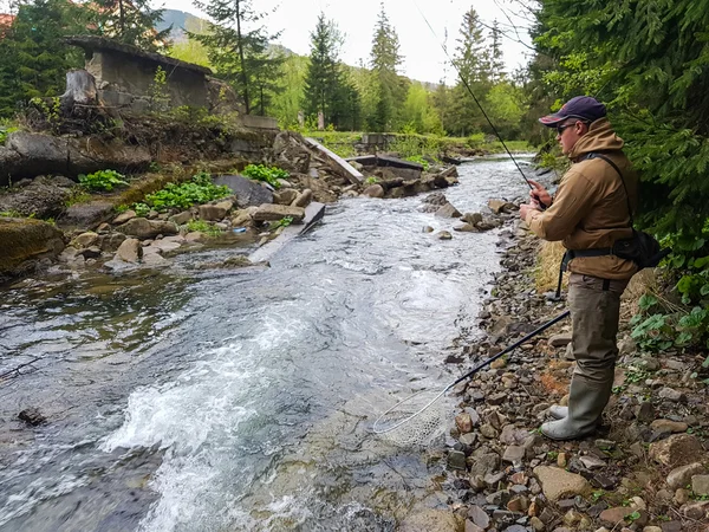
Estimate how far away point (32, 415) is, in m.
3.809
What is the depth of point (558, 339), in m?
4.395
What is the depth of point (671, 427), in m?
2.746
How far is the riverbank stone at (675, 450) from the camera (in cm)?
250.8
